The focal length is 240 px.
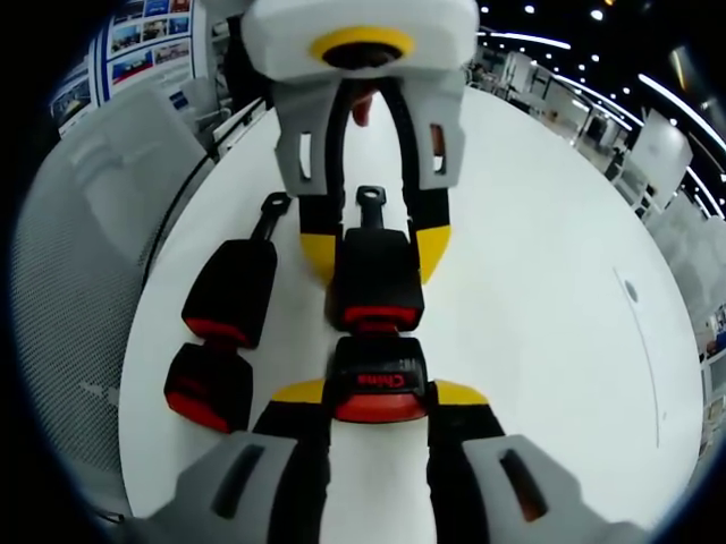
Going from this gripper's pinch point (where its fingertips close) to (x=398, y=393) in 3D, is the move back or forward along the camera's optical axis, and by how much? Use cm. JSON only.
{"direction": "back", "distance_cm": 2.0}

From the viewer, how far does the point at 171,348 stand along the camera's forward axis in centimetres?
12.7

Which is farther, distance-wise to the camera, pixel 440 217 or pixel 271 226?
pixel 271 226

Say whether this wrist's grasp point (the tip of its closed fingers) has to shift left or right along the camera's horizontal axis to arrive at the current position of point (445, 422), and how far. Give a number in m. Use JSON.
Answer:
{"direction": "right", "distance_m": 0.022}

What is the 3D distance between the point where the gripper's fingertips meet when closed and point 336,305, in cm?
5.3

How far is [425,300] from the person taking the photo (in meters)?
0.169

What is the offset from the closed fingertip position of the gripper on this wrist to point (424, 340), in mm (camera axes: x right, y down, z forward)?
(32, -21, 26)

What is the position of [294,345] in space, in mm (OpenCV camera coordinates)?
(-48, 42, 142)

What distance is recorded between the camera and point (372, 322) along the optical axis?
0.136m

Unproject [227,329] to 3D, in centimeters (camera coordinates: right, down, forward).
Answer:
(-8.0, 2.8, 11.5)

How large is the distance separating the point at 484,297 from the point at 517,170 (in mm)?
307

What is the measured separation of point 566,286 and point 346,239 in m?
0.227

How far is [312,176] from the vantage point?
0.112 m

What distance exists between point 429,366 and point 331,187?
120 millimetres

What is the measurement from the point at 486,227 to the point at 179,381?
0.922 feet

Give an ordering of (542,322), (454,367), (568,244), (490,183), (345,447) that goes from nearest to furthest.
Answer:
(345,447)
(454,367)
(542,322)
(568,244)
(490,183)

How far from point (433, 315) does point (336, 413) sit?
9.3cm

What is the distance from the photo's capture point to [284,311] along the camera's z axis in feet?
0.509

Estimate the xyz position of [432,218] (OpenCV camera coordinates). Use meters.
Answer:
(0.035, -0.033, 0.127)

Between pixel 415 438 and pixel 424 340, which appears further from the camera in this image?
pixel 424 340

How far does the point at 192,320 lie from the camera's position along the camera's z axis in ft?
0.364

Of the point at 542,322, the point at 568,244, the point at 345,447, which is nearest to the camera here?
the point at 345,447

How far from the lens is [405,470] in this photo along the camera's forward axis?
0.103m

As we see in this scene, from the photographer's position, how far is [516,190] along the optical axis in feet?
0.933

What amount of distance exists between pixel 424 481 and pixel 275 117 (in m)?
0.582

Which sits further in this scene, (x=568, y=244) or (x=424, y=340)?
(x=568, y=244)

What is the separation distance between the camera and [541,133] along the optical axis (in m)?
0.634
